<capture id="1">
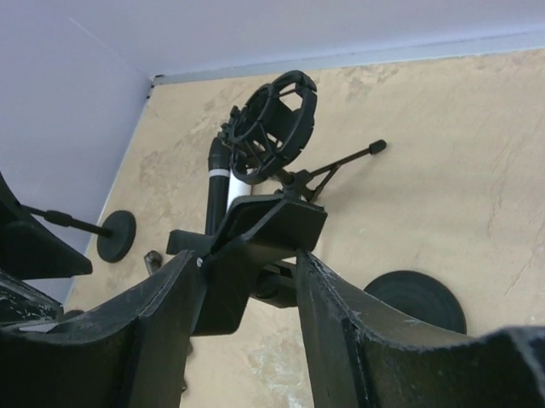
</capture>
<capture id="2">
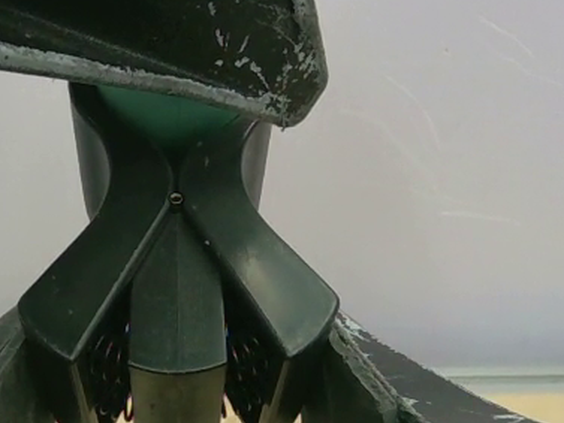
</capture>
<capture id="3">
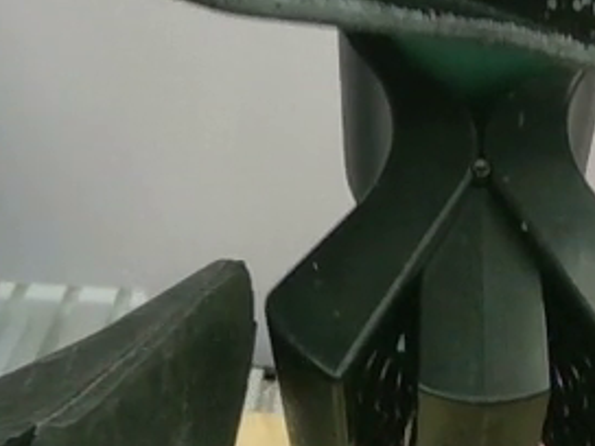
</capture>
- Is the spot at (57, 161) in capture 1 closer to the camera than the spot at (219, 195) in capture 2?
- No.
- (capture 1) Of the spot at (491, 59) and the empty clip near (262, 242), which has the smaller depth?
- The empty clip near (262, 242).
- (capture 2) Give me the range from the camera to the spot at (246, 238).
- Around 11.3 cm.
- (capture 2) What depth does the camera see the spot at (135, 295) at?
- Around 10.5 cm.
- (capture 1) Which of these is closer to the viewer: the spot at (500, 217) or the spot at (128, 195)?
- The spot at (500, 217).
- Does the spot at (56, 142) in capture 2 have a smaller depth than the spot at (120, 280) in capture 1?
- Yes.
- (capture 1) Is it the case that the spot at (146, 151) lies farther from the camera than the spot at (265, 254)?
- Yes.
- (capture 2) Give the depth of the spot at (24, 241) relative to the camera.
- Around 47.7 cm.
